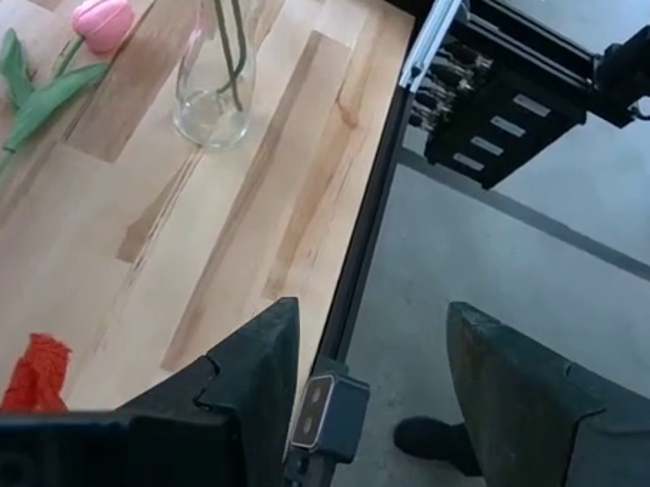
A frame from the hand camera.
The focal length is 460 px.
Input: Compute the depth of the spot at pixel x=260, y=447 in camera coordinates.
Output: Approx. 7.4 cm
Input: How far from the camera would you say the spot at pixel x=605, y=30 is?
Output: Approx. 224.1 cm
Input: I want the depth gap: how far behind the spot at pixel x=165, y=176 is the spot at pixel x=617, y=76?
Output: Approx. 15.7 cm
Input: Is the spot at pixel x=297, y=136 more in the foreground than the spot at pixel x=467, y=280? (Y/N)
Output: Y
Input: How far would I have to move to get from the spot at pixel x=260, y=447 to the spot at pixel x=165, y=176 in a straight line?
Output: Approx. 30.0 cm
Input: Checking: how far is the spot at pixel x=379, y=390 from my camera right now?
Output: Approx. 121.5 cm
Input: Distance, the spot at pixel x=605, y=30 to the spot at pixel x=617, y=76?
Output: Approx. 222.3 cm
